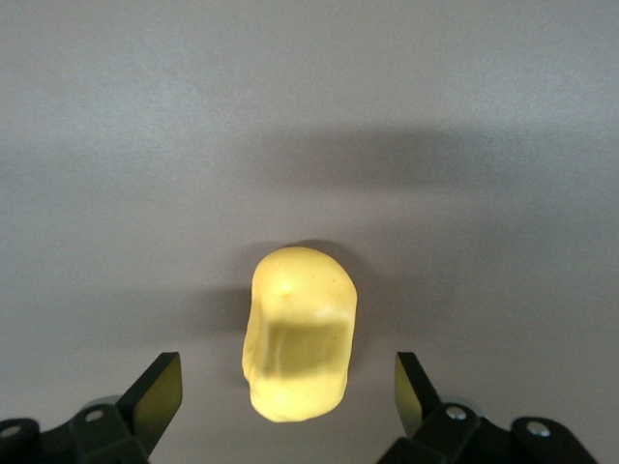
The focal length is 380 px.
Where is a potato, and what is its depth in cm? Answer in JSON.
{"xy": [300, 338], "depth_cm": 16.6}
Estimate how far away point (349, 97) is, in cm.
18.8
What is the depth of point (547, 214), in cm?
20.2
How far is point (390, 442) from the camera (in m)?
0.235
